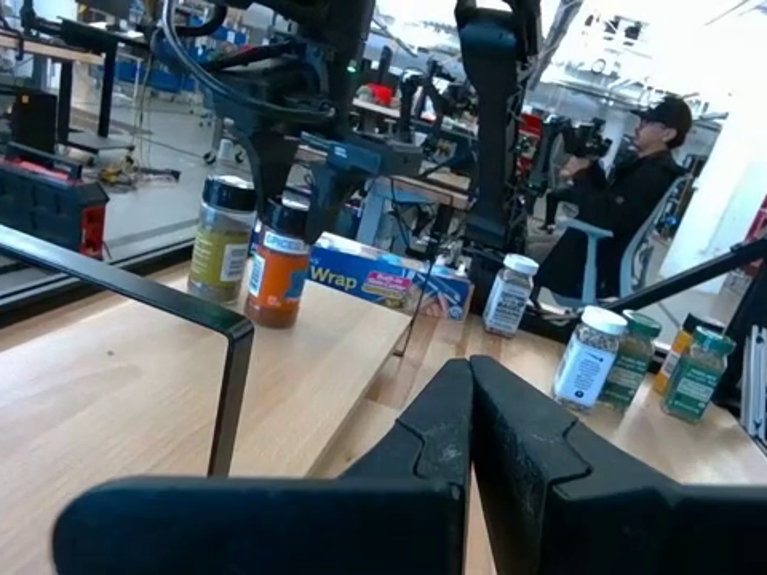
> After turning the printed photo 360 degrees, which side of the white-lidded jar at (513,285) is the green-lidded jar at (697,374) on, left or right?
Right.
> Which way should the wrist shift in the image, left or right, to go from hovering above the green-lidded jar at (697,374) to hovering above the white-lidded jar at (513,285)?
Left.
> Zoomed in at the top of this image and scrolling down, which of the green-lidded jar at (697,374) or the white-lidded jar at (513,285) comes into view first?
The white-lidded jar.
